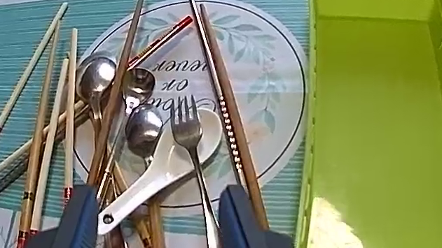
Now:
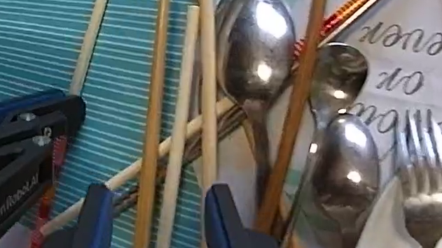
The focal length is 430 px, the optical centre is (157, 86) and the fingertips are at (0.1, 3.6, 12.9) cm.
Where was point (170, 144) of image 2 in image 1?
[48, 128]
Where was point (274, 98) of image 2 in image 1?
[105, 103]
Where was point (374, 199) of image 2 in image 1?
[158, 140]
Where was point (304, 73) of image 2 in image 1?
[117, 85]
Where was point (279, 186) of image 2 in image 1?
[107, 144]
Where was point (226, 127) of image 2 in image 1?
[80, 118]
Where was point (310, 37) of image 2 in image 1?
[121, 65]
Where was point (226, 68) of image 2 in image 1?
[80, 88]
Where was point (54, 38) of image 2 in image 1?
out of view
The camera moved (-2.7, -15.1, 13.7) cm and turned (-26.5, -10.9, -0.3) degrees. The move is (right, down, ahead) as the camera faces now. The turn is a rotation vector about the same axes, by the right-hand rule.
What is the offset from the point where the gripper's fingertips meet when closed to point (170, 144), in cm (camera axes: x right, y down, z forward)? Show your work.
Match in image 1: (48, 128)
Lens distortion: small
With the camera's turn undone = (48, 128) rotated by (26.5, 10.9, 0.3) degrees = (130, -78)
Parallax in y = -78 - 144 = -222 px
Pixels from centre = -78 - 86 = -164 px
Depth = (focal length * move down - pixels from centre * move ahead) / parallax = (430 * (-15.1) - (-164) * 13.7) / (-222) = (-6493 - (-2246.8)) / (-222) = -4246.2 / (-222) = 19.1 cm
Right of the camera = (x - centre x) * depth / focal length = (170 - 157) * 19.1 / 430 = 0.6 cm
Down from the camera = (y - centre y) * depth / focal length = (144 - 86) * 19.1 / 430 = 2.6 cm
Offset = (right, down, depth) - fingertips = (0.6, 2.6, 19.1) - (0.1, 3.6, 12.9) = (0.5, -1.0, 6.2) cm
Would closing now pinch that exact spot? no
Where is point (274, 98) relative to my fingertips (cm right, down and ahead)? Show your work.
Match in image 1: (105, 103)
Lens distortion: small
With the camera's turn undone = (105, 103) rotated by (26.5, 10.9, 0.3) degrees = (188, -108)
Parallax in y = -108 - 98 = -206 px
Pixels from centre = -108 - 86 = -194 px
Depth = (focal length * move down - pixels from centre * move ahead) / parallax = (430 * (-15.1) - (-194) * 13.7) / (-206) = (-6493 - (-2657.8)) / (-206) = -3835.2 / (-206) = 18.6 cm
Right of the camera ~ 5.2 cm
Down from the camera ~ 0.6 cm
Offset = (right, down, depth) - fingertips = (5.2, 0.6, 18.6) - (0.1, 3.6, 12.9) = (5.1, -3.0, 5.7) cm
Would closing now pinch that exact spot? no
